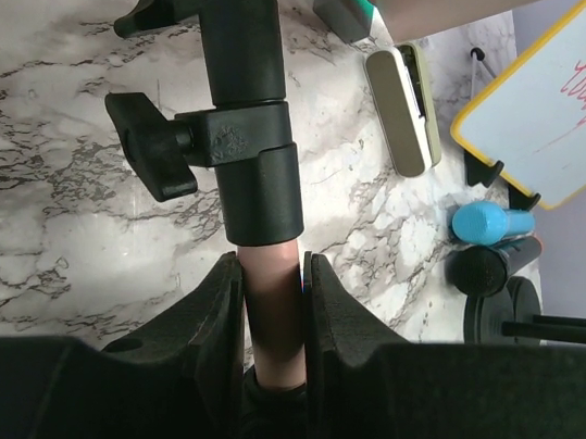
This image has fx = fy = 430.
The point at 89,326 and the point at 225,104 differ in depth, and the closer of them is the point at 225,104.
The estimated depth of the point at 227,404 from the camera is 10.0 cm.
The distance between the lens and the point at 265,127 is 11.0 cm.
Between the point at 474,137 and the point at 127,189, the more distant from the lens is the point at 474,137.
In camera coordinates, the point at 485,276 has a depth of 39.2 cm.
